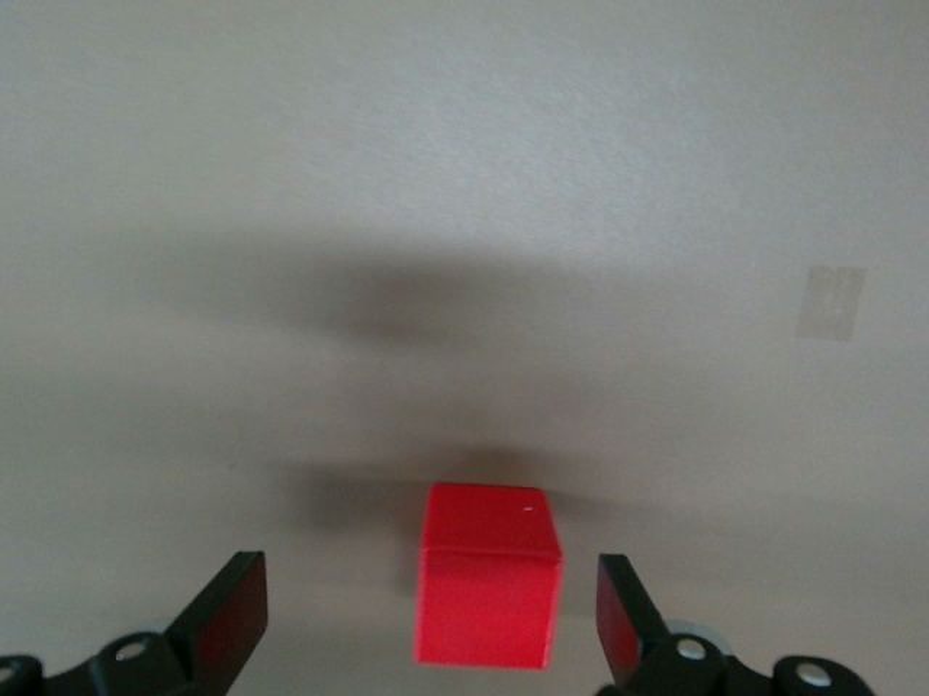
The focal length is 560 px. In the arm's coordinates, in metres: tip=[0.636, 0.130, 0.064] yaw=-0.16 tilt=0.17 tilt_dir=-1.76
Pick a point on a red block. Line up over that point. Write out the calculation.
Red block: at (489, 595)
Where the gripper would land: (444, 462)
Offset right in the picture ~ 0.017 m
Offset up in the picture ~ -0.030 m
Picture right, in the arm's axes = (cos(yaw), sin(yaw)) = (cos(-0.16), sin(-0.16)) = (0.987, -0.159)
Picture up, in the arm's axes = (-sin(yaw), cos(yaw)) = (0.159, 0.987)
Move = offset right * picture right + offset up * picture up = 0.017 * (0.987, -0.159) + (-0.030) * (0.159, 0.987) = (0.012, -0.032) m
Goal = tip + move = (0.636, 0.130) + (0.012, -0.032) = (0.648, 0.098) m
Length of the move = sqrt(0.012**2 + (-0.032)**2) = 0.034 m
Already lined up (within 0.02 m)? 0.034 >= 0.02, so no
